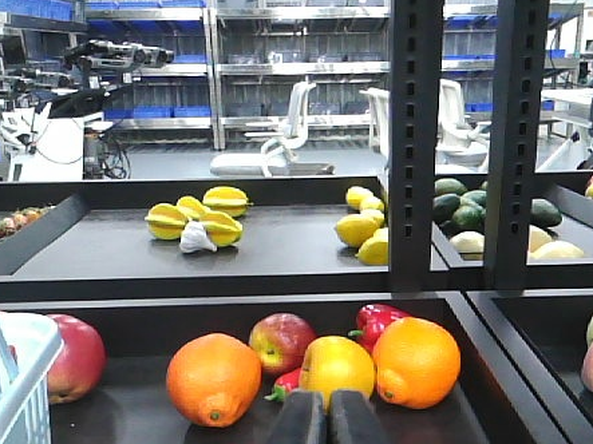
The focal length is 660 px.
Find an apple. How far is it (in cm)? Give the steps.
Pixel: (75, 375)
Opposite edges: (76, 401), (78, 319)
Apparent span = sqrt((78 - 76)^2 + (401 - 319)^2) = 82 px
Actual span: about 8.7 cm
Distance = focal length * actual span / apparent span = 660 * 8.7 / 82 = 70.0 cm
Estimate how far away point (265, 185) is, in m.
1.570
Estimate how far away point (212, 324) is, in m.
0.825
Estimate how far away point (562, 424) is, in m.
0.554
